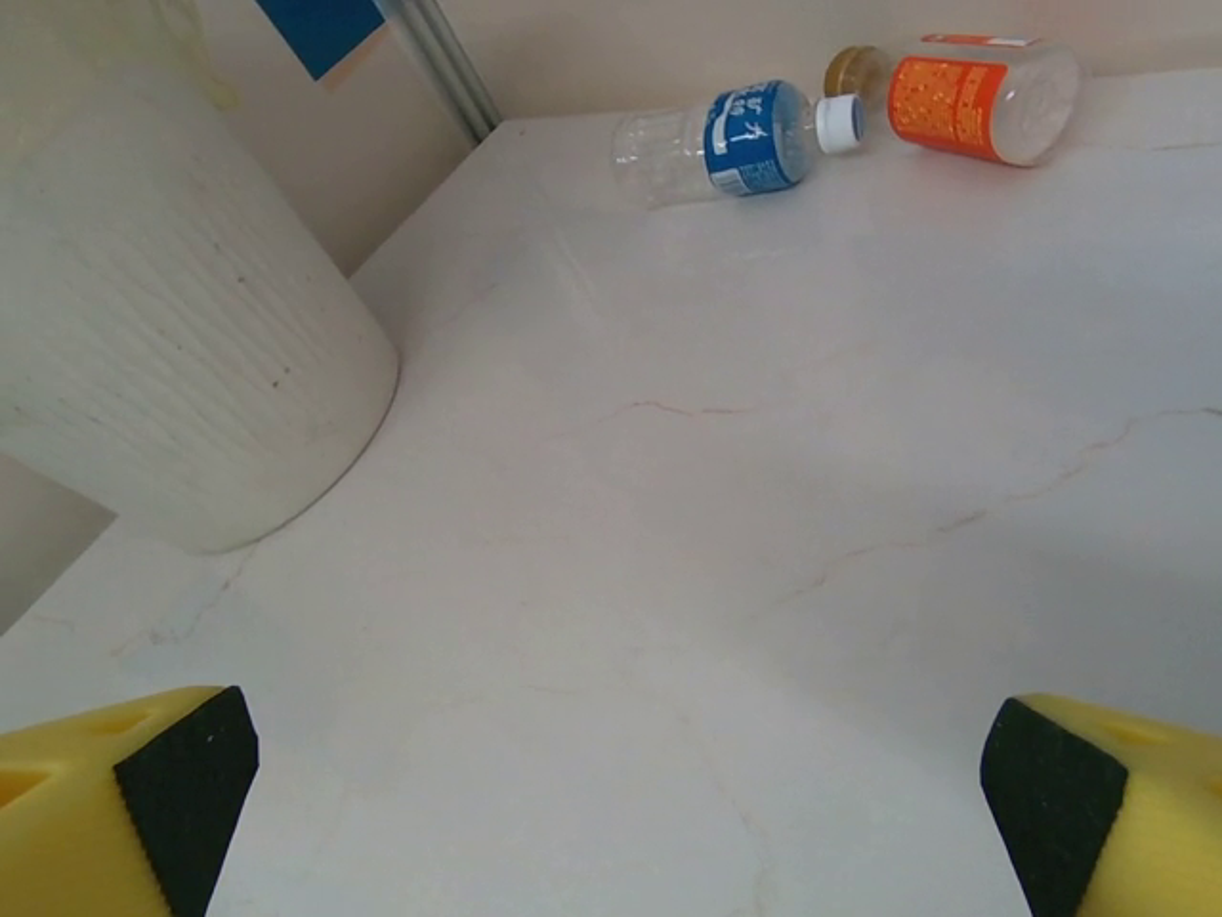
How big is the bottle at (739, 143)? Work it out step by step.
Physical size ≈ 16.6 cm
Edge pixels: (615, 175), (863, 113)
Size in the image = √((863 - 615)² + (175 - 113)²) = 256 px
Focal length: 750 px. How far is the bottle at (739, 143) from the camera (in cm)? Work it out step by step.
Depth = focal length · physical size / size in the image = 750 · 16.6 / 256 = 48.6 cm
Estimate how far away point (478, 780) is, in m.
0.320
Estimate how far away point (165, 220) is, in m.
0.382
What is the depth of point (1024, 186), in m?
0.397
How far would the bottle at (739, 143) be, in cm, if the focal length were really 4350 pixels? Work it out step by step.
Depth = focal length · physical size / size in the image = 4350 · 16.6 / 256 = 282.1 cm
